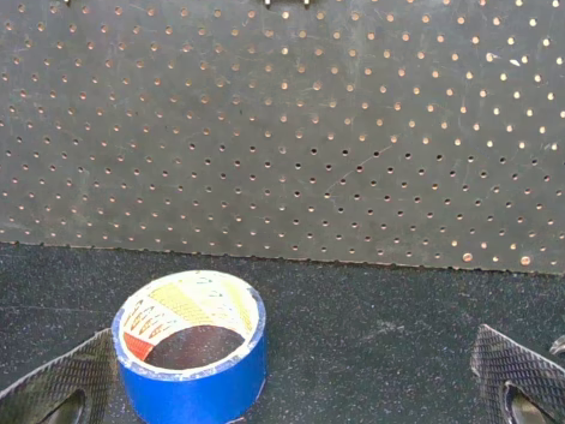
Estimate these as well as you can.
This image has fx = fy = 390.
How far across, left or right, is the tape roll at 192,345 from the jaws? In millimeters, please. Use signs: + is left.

77

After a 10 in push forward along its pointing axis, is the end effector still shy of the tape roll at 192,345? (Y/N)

N.

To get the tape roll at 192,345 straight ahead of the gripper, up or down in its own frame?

down

